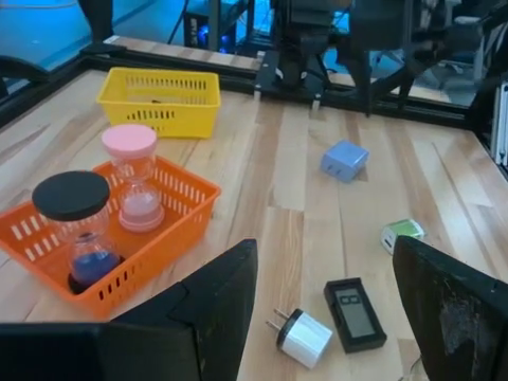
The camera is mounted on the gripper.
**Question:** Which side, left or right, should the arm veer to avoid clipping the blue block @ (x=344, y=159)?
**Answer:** left

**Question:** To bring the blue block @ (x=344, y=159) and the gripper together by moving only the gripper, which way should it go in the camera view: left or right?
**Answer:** right

